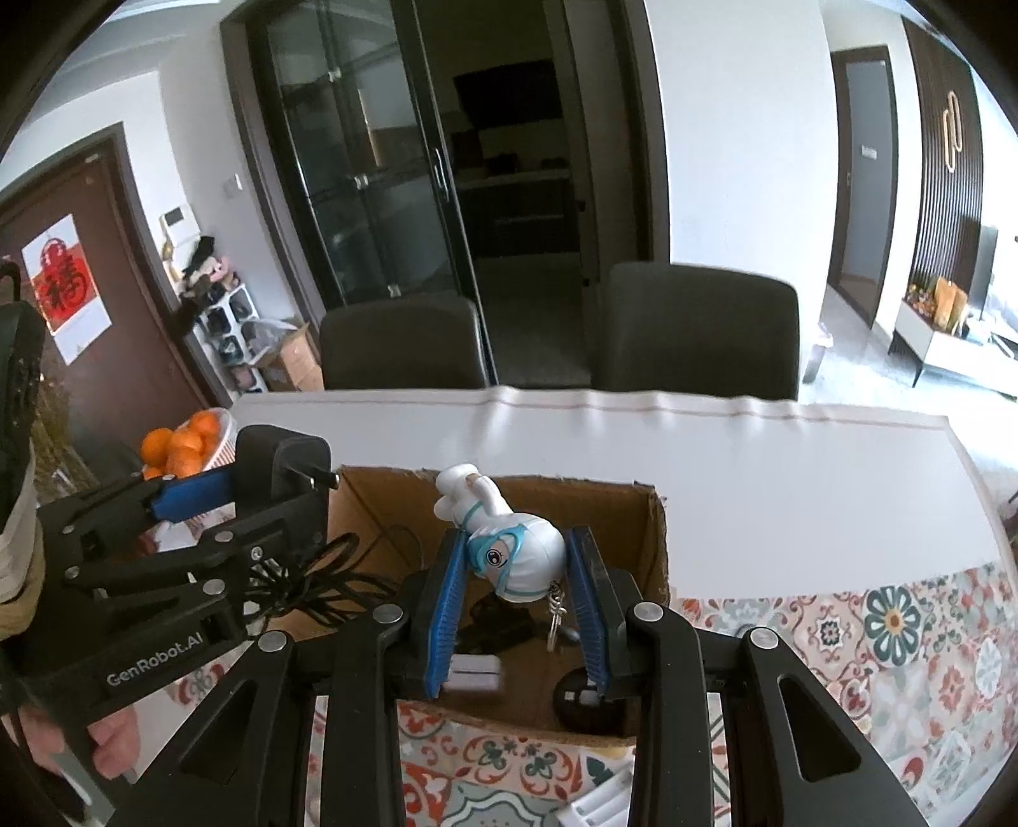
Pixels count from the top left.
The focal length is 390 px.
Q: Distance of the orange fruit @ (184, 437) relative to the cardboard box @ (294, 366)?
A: 130.9 cm or so.
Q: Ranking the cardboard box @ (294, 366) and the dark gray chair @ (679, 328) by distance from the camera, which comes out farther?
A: Probably the cardboard box.
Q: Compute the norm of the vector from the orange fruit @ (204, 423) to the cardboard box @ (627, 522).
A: It's about 69.2 cm.
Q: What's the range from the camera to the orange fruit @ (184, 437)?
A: Approximately 45.5 cm.
